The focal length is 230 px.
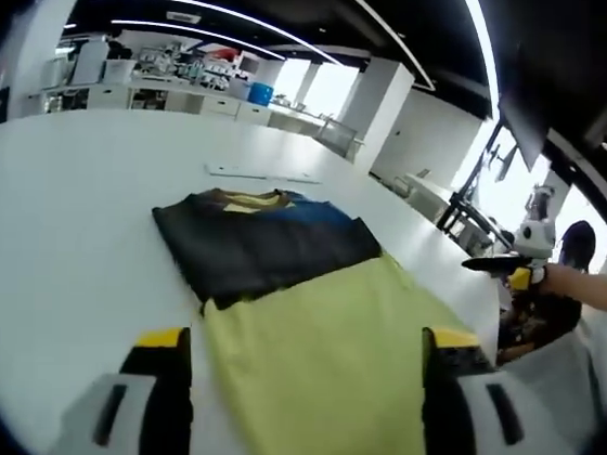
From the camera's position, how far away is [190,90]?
5.962 feet

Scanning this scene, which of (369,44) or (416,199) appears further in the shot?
(369,44)

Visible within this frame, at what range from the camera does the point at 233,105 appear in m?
2.028

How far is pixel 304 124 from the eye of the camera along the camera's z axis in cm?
311.5

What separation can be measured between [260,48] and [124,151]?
24.637 ft

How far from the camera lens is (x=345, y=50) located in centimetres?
409.4

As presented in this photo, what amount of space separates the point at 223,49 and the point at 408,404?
719.3 centimetres

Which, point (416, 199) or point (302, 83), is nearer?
point (416, 199)

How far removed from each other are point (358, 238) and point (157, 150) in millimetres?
443

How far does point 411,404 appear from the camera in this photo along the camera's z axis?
0.152m

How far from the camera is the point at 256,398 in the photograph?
0.124 meters

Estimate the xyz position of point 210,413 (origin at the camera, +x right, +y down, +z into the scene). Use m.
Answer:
(-0.062, 0.123, 0.104)

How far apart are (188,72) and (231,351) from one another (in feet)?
20.542

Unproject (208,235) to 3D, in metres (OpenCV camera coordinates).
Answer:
(-0.107, 0.009, 0.242)

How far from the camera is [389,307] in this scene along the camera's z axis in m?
0.269

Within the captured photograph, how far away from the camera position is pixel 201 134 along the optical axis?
0.576m

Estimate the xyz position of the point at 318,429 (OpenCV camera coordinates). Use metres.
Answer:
(0.010, 0.146, 0.117)

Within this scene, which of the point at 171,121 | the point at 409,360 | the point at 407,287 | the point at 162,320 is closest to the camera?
the point at 162,320

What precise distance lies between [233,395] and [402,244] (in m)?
0.451

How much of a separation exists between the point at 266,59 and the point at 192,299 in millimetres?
8269

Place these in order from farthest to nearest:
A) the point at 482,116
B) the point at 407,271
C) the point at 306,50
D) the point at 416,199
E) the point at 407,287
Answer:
the point at 306,50, the point at 482,116, the point at 416,199, the point at 407,271, the point at 407,287

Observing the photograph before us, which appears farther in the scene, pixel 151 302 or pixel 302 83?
pixel 302 83

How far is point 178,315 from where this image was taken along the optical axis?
0.516 feet
